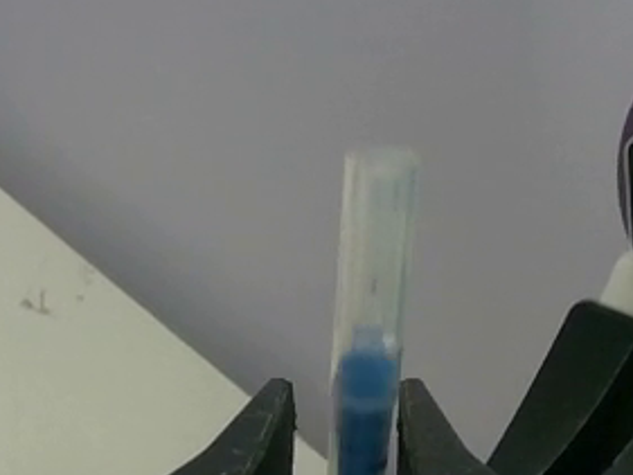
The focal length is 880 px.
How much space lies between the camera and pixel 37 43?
0.886m

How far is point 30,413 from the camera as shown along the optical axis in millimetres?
665

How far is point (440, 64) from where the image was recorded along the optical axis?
0.732 meters

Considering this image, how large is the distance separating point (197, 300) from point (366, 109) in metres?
0.259

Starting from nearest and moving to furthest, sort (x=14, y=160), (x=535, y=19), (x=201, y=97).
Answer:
(x=535, y=19) → (x=201, y=97) → (x=14, y=160)

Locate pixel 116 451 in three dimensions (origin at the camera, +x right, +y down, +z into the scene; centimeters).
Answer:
(-15.3, 16.5, 67.8)

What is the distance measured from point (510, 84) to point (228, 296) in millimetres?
336

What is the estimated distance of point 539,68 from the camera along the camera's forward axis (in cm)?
70.1

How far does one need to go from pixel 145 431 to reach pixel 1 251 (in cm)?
22.0

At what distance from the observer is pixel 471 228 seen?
0.750 meters

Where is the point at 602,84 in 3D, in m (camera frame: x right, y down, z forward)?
(0.225, -0.120, 0.684)

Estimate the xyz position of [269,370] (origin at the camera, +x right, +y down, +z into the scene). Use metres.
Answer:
(-0.045, 0.129, 0.848)

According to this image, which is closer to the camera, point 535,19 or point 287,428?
point 287,428

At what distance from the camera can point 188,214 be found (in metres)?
0.857

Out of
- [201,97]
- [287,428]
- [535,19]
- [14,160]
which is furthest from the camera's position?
[14,160]

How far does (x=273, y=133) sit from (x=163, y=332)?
8.31 inches

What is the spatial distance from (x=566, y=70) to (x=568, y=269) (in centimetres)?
16.2

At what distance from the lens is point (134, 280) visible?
0.897m

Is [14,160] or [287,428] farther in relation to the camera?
[14,160]

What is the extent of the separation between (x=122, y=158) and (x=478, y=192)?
1.155ft

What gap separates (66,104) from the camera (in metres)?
0.887

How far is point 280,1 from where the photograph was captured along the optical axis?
77.7cm

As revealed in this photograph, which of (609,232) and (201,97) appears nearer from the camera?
(609,232)
